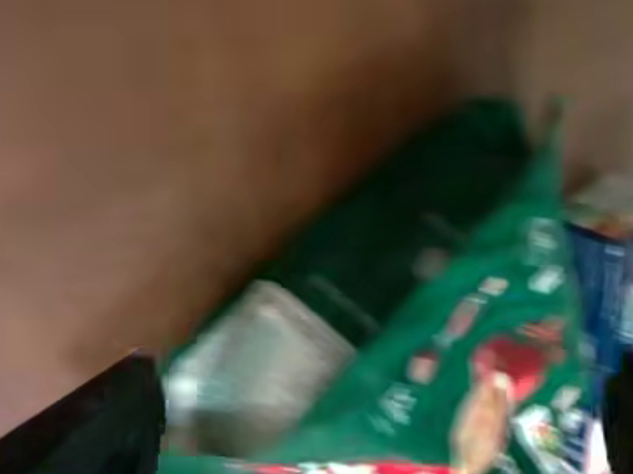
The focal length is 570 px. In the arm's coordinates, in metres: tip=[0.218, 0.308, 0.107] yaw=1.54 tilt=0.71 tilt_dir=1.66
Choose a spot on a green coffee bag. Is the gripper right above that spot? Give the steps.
Green coffee bag: pixel (412, 341)
Where the gripper would land: (142, 178)
Gap right in the picture ≈ 0.058 m
Gap up in the picture ≈ -0.053 m
Picture right, in the arm's axes = (cos(yaw), sin(yaw)) = (cos(1.54), sin(1.54)) = (0.031, 1.000)
Picture up, in the arm's axes = (-sin(yaw), cos(yaw)) = (-1.000, 0.031)
Move = gap right × picture right + gap up × picture up = 0.058 × (0.031, 1.000) + (-0.053) × (-1.000, 0.031) = (0.055, 0.056) m
New position = tip + move = (0.218, 0.308) + (0.055, 0.056) = (0.273, 0.364) m
Length of the move = √(0.055² + 0.056²) = 0.078 m
Lined up (within 0.02 m)? 0.078 ≥ 0.02, so no
